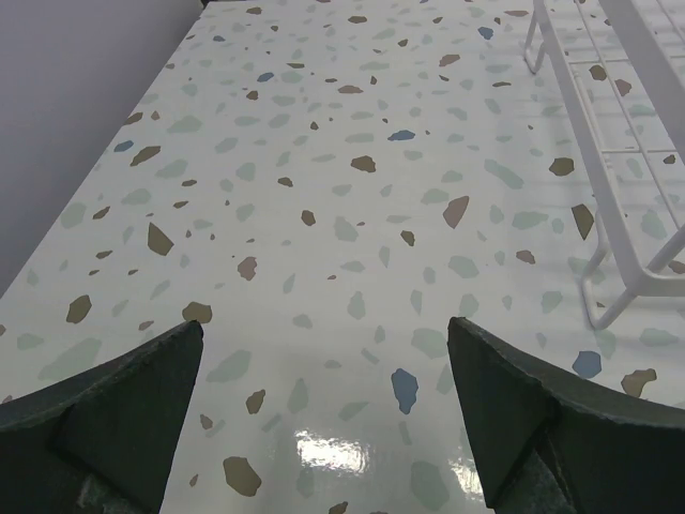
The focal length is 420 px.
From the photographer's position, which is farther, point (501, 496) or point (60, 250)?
point (60, 250)

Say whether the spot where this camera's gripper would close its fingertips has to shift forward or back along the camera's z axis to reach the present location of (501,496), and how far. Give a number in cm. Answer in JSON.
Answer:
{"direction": "back", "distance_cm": 4.5}

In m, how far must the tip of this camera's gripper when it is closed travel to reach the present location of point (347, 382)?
0.069

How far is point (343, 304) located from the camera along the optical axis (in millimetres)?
231

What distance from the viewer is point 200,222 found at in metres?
0.277

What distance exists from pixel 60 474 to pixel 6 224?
29.6 cm

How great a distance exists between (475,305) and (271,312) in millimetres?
112

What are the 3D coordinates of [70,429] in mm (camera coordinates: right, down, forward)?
(-51, 31, 76)

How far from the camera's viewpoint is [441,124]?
306 mm

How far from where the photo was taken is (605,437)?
0.062m

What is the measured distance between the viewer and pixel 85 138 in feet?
1.136

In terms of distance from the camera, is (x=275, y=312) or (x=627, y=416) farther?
(x=275, y=312)

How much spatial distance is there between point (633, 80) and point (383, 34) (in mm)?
209

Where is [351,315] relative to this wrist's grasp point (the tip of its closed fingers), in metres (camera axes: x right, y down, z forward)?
(0.009, 0.005, 0.079)

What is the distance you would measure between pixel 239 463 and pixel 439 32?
1.236 ft

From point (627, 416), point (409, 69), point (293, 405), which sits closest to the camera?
point (627, 416)

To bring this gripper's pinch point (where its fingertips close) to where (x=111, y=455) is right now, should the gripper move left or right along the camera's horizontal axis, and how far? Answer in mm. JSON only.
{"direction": "left", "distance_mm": 43}

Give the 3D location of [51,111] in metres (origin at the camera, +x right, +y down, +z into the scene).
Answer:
(-0.231, -0.115, 0.321)

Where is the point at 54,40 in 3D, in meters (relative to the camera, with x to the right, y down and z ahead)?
(-0.227, -0.169, 0.317)

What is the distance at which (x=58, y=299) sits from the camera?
25.4cm

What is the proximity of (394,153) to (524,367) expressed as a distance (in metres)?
0.221

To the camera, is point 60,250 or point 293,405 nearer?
point 293,405

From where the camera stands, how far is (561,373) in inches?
3.74

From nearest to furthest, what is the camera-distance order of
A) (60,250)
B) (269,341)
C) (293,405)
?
(293,405) → (269,341) → (60,250)

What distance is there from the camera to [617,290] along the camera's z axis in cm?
21.8

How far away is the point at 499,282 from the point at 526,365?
136mm

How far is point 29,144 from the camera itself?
1.003 feet
